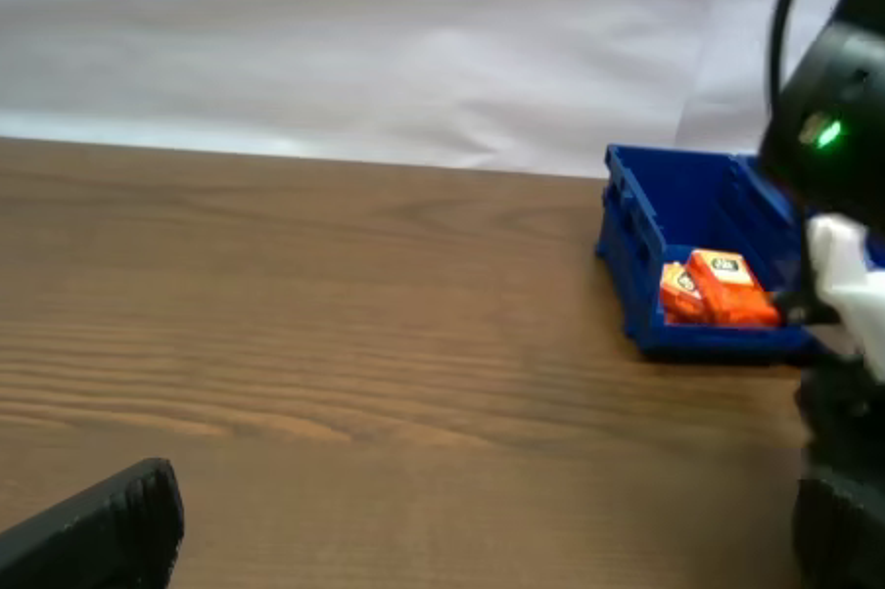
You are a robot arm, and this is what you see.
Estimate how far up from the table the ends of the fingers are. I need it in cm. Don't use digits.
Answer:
Seventeen centimetres.
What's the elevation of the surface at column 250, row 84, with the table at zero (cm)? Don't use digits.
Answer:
Seven centimetres.
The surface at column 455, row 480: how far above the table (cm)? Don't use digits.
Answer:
Zero centimetres.
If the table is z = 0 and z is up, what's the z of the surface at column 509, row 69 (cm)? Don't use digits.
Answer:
Ten centimetres.
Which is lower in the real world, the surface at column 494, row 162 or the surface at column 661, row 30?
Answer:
The surface at column 494, row 162.
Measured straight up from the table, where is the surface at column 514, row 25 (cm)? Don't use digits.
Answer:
Fourteen centimetres.
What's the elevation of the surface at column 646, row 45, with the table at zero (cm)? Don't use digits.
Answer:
Thirteen centimetres.
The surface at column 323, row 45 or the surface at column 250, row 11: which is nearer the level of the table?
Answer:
The surface at column 323, row 45.
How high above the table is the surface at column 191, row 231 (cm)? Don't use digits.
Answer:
Zero centimetres.
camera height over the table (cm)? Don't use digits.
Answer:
Twenty-five centimetres.
